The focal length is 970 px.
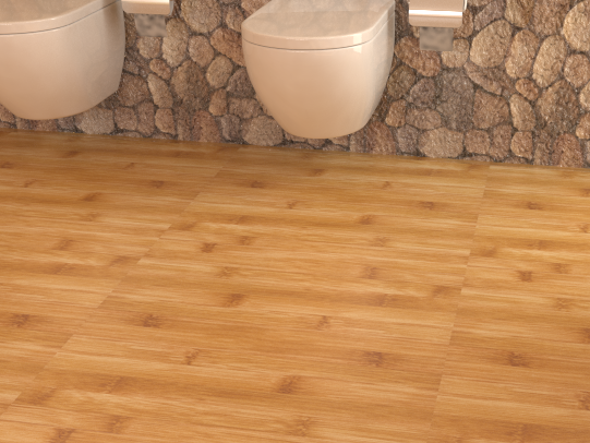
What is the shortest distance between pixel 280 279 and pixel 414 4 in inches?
36.5

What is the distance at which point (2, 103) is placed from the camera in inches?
118

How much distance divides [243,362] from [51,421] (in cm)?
41

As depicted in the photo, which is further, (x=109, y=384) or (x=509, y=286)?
(x=509, y=286)

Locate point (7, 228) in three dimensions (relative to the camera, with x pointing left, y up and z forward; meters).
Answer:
(0.79, -0.02, 2.74)

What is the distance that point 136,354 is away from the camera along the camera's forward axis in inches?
83.4

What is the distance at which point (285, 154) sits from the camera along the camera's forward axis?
3.20m

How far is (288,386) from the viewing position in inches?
78.0

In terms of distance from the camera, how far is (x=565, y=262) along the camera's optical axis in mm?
2440

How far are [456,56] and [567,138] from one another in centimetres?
43

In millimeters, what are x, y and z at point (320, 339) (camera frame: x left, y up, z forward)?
(-56, -263, 2143)

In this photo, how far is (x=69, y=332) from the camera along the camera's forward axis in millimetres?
2214

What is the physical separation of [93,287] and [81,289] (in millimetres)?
29

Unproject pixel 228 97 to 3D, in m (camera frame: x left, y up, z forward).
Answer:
(0.22, 0.40, 3.21)

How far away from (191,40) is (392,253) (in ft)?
3.58

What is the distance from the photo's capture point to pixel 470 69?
296 centimetres

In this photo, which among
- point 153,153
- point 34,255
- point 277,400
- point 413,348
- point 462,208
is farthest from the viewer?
point 153,153

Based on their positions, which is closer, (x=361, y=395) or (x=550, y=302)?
(x=361, y=395)

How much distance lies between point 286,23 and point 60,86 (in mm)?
724

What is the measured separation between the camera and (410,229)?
265 centimetres

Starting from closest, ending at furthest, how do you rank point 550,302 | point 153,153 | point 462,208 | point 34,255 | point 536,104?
point 550,302 → point 34,255 → point 462,208 → point 536,104 → point 153,153

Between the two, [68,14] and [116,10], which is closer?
[68,14]

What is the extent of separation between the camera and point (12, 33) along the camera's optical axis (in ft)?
9.04
